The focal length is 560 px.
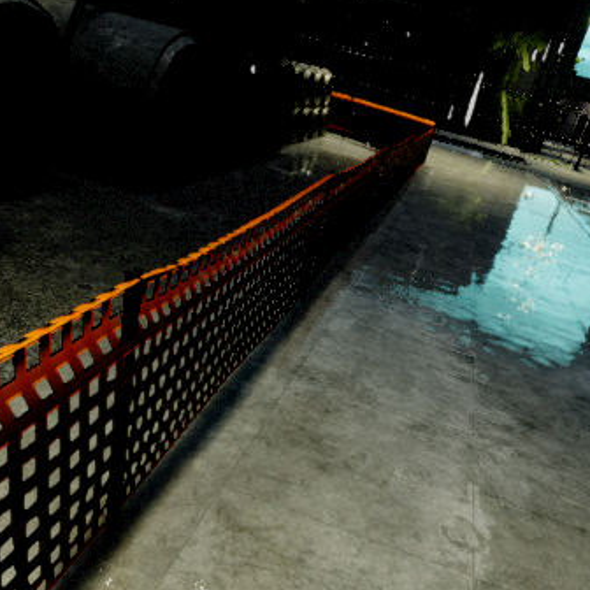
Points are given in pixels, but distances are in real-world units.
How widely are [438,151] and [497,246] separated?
13453 millimetres

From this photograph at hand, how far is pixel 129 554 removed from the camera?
7.17ft

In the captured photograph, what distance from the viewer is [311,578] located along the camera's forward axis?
2238 millimetres

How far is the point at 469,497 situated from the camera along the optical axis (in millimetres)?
2935

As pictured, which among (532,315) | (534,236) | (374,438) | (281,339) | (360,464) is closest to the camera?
(360,464)

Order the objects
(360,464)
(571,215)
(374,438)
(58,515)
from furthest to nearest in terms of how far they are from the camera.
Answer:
(571,215), (374,438), (360,464), (58,515)

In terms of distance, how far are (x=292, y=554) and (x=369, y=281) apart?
388cm

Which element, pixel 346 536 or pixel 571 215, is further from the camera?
pixel 571 215

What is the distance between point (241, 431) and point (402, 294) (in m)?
3.16

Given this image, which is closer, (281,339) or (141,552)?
(141,552)

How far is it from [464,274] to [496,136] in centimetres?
3210

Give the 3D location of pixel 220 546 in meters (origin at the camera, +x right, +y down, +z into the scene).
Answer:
(-0.31, 1.08, 2.30)

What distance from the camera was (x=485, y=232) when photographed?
9667 millimetres

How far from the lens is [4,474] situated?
147 cm

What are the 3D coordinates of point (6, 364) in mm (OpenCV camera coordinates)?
(-1740, 437, 3478)

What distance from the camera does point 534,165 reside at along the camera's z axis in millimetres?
29954

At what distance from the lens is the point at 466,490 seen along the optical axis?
2986 mm

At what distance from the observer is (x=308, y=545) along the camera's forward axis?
7.89 ft

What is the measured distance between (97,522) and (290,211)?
228 cm

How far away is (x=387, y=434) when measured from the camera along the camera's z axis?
335 cm

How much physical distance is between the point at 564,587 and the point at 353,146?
16.6 meters

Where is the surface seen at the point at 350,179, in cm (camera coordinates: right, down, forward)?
(56, -110, 566)

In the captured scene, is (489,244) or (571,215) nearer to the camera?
(489,244)
